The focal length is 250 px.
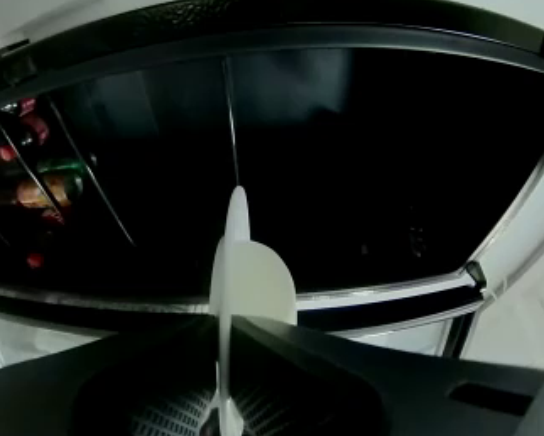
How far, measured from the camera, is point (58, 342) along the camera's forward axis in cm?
38.3

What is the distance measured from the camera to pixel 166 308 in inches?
13.70

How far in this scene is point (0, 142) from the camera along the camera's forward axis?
0.828 ft

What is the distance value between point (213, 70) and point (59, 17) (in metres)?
0.448

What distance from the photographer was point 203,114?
1.437 feet

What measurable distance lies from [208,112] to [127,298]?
353mm

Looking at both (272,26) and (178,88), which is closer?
(272,26)

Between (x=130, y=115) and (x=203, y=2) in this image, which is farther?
(x=130, y=115)

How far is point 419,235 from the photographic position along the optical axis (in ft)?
1.257

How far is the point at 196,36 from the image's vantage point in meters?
0.110

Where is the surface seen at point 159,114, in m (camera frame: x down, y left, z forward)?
(-0.195, 0.207, 0.422)

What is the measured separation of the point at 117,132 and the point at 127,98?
0.253 feet

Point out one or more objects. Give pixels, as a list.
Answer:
- plate (239, 277)

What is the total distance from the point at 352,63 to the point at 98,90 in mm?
471

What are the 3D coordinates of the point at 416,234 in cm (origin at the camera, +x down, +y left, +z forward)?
(2.7, -22.5, 38.4)

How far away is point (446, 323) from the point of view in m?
0.376

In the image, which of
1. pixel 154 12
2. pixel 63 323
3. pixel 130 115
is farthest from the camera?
pixel 130 115

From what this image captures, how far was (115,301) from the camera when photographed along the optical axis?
34.2cm
